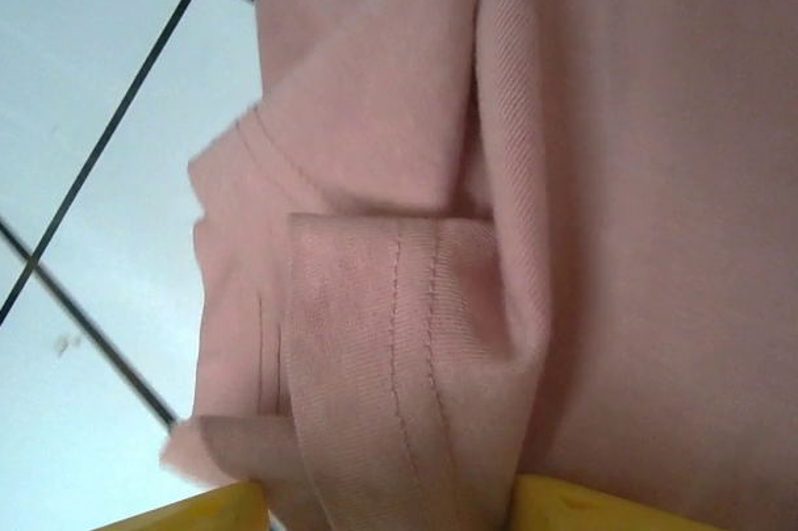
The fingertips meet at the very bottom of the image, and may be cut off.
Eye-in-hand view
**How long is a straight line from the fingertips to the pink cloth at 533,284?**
47 millimetres

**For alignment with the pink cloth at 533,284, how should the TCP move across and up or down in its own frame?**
right: 23 millimetres, then up: 40 millimetres

